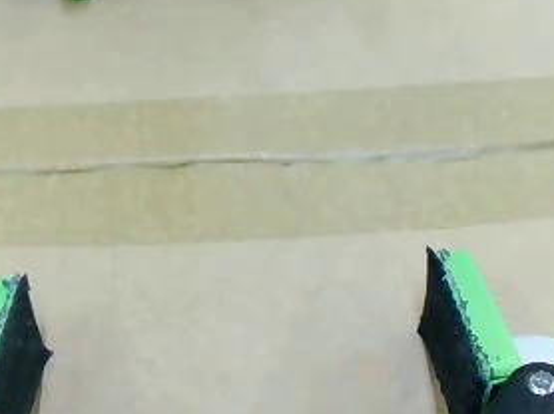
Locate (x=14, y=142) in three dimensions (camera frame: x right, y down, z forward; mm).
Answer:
(-76, -18, 201)

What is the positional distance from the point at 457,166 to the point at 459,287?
0.066m

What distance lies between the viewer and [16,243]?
0.181 metres

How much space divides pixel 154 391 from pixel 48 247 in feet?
0.162

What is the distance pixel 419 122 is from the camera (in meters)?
0.209

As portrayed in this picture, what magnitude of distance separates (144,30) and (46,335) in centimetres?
15.1

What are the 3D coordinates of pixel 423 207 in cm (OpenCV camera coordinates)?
(3.8, 0.1, 18.7)

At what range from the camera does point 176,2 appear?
287 millimetres

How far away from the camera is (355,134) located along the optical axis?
20.6cm

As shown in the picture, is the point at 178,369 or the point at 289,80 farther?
the point at 289,80

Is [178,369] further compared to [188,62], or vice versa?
[188,62]

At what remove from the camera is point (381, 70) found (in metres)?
0.231

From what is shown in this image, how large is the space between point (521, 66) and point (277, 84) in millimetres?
77

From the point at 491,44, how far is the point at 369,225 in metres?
0.082

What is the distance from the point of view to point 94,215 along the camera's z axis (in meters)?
0.184

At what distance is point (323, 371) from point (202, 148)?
0.233 ft

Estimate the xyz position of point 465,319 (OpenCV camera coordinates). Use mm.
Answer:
(34, 21, 129)

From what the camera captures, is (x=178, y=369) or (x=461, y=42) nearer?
(x=178, y=369)

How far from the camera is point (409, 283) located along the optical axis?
6.87 inches

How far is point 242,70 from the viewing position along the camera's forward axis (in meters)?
0.219

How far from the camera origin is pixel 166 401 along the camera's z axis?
6.10 inches
